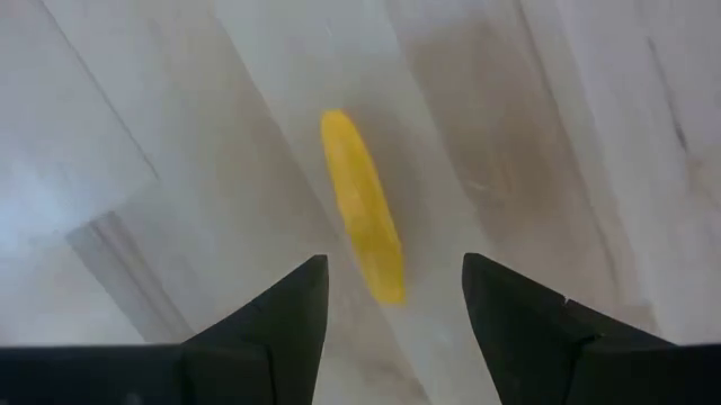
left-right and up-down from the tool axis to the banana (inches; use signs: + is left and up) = (0.4, 0.6)
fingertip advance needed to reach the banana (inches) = 0.4
